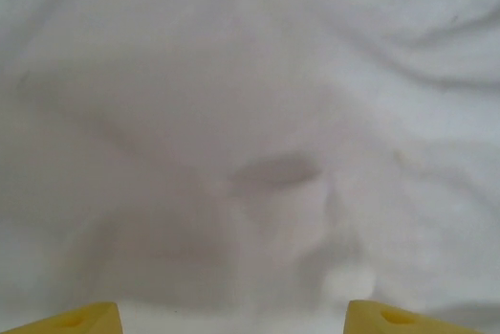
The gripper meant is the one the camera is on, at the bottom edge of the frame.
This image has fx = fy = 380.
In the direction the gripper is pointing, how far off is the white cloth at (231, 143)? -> Counting only the direction the gripper points, the white cloth at (231, 143) is ahead of the jaw tips by 8.5cm.
